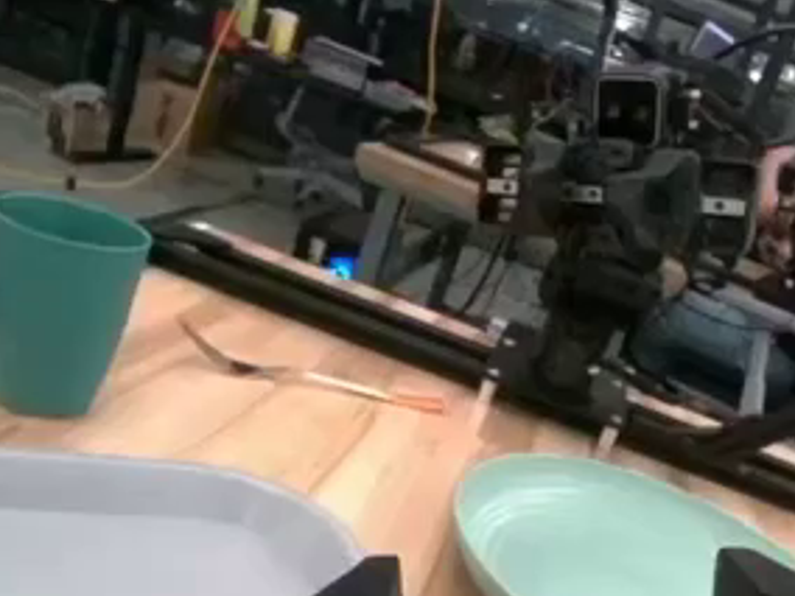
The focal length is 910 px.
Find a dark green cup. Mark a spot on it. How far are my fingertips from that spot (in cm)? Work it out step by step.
Where the fingertips would meet: at (557, 593), depth ≈ 11.0 cm
Dark green cup: at (62, 247), depth ≈ 43.7 cm
Ahead = object depth − fingertip depth = 43.7 − 11.0 = 32.7 cm
Right of the fingertips ≈ -20.9 cm
Down from the fingertips ≈ -11.0 cm
Total distance = √(ahead² + right² + down²) = √(32.7² + (-20.9)² + (-11.0)²) = 40.3 cm
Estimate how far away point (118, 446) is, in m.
0.484
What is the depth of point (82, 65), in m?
5.007
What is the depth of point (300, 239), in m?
3.065
